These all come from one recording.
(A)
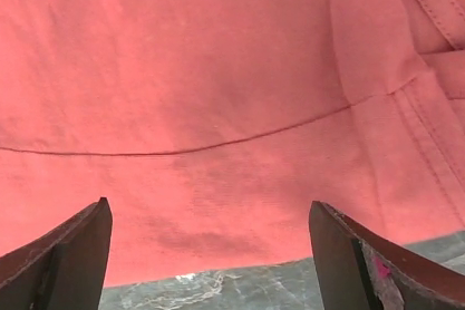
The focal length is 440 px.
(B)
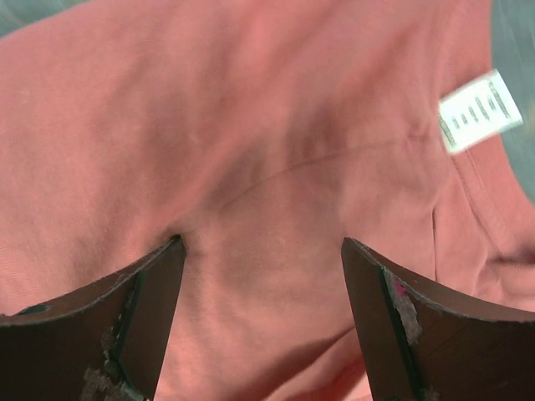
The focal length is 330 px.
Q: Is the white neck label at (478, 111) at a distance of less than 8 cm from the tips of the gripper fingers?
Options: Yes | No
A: No
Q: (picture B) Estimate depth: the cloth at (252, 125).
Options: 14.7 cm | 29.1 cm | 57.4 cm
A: 14.7 cm
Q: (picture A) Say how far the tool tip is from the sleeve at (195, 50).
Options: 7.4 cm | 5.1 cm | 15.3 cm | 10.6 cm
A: 7.4 cm
